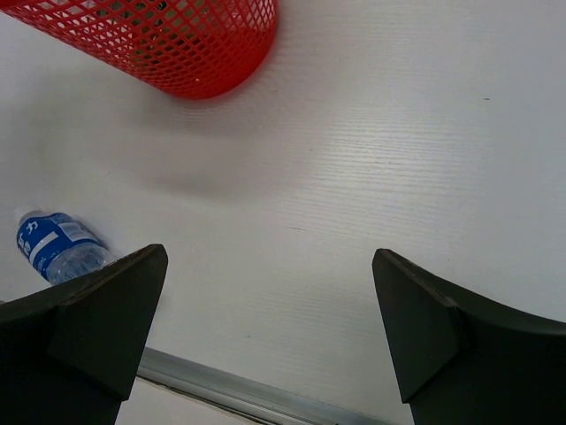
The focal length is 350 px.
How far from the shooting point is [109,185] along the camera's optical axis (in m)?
0.418

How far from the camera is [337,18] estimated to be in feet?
1.167

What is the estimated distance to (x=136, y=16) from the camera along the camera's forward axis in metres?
0.249

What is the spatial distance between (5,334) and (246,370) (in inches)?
12.13

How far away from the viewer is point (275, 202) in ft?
1.157

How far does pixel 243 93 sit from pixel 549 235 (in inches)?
12.48

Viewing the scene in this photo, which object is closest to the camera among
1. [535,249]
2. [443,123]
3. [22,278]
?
[535,249]

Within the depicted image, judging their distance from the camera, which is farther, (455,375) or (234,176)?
(234,176)

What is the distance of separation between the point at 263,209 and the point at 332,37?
0.191m

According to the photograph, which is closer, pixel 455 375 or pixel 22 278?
pixel 455 375

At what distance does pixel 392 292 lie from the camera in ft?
0.405

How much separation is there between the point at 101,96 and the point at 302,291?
35.4 centimetres

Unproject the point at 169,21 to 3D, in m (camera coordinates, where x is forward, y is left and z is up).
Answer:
(0.263, 0.087, 0.150)

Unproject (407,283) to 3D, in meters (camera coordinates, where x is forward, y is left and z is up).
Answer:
(0.108, -0.039, -0.021)

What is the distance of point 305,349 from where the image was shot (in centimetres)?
32.8

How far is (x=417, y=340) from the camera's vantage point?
0.327 feet

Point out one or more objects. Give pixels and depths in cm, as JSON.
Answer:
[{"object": "metal rail", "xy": [230, 385], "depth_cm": 34.8}, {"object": "bin", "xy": [177, 44], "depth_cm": 29.1}, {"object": "blue-label bottle", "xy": [55, 250], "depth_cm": 35.6}]

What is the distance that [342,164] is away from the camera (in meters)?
0.337
